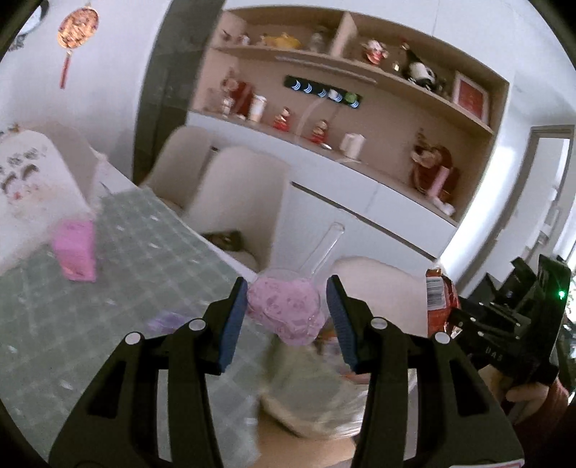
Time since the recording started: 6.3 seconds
Question: What's the depth to the point near (151,259)? No need to be exact.
Answer: about 388 millimetres

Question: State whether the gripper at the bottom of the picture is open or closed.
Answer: It is open, with its two black fingers apart on either side of something.

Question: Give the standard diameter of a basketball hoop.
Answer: 18 inches, about 46 cm

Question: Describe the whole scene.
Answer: The view looks across a room with a long grey table and pale high-backed chairs around it. Wooden shelves holding decorations and small ornaments run along the far wall. Black gripper fingers reach in from the bottom around a pink item, and a second black gripper is on the right.

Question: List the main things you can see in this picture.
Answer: There is a long grey table, several pale chairs, wooden shelves with ornaments, a pink item between black gripper fingers, and another black gripper on the right.

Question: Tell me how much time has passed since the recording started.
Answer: 6.3 seconds have passed since the recording started.

